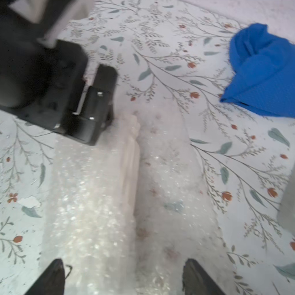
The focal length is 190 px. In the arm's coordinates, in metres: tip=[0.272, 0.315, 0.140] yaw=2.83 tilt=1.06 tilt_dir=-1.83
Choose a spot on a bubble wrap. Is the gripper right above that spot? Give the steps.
Bubble wrap: at (89, 207)
Where the gripper would land: (137, 286)
Error right in the image ≈ -0.038 m
Error up in the image ≈ 0.054 m
Image right, in the arm's axes = (cos(yaw), sin(yaw)) = (cos(2.83), sin(2.83)) = (-0.952, 0.307)
Image up, in the arm's axes = (-sin(yaw), cos(yaw)) = (-0.307, -0.952)
Move = error right × image right + error up × image up = -0.038 × (-0.952, 0.307) + 0.054 × (-0.307, -0.952) = (0.020, -0.063) m
Goal = tip + move = (0.272, 0.315) + (0.020, -0.063) = (0.292, 0.252) m
Distance to move = √(0.020² + (-0.063)²) = 0.066 m
Lined up (within 0.02 m)? 0.066 ≥ 0.02, so no
